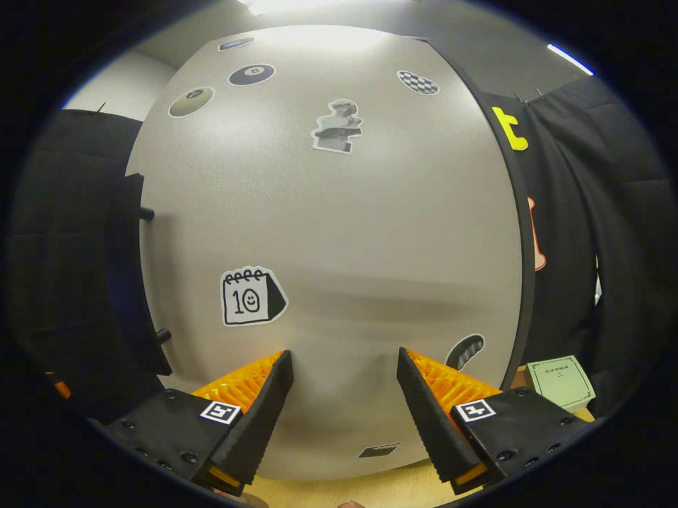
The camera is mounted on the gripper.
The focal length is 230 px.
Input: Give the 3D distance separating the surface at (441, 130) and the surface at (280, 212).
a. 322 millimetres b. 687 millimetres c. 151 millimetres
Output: c.
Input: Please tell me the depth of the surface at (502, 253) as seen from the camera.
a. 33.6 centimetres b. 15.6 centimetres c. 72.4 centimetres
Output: b.
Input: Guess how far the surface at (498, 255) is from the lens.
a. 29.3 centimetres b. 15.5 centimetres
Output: b.
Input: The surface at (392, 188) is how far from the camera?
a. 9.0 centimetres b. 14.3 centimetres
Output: b.
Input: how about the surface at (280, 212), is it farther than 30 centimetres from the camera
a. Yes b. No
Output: b.
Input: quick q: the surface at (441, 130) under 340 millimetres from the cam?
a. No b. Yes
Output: b.
